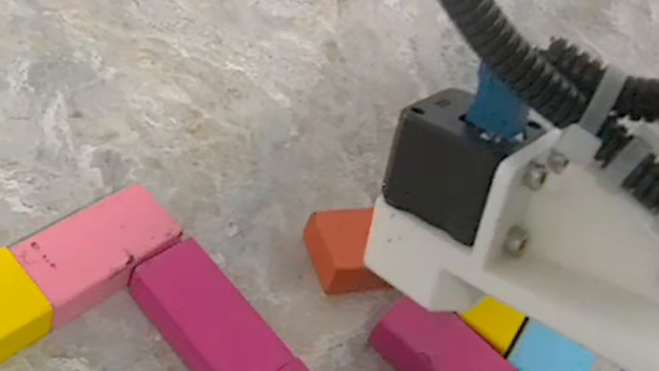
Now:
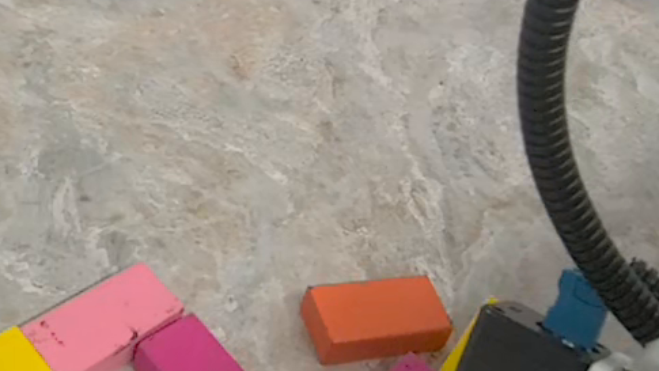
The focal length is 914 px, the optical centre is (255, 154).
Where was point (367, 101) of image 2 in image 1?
[373, 21]
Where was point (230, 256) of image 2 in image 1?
[230, 178]
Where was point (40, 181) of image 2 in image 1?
[29, 95]
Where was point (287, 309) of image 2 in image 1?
[289, 235]
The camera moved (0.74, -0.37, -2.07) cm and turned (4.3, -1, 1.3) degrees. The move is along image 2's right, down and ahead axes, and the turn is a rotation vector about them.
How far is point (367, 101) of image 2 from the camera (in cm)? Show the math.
In image 1: (373, 21)
Lens distortion: small, but non-square pixels can throw off triangulation
Depth by eye ~ 50.1 cm
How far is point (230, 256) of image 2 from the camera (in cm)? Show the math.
In image 1: (230, 178)
Lens distortion: small, but non-square pixels can throw off triangulation
Depth by eye ~ 40.1 cm
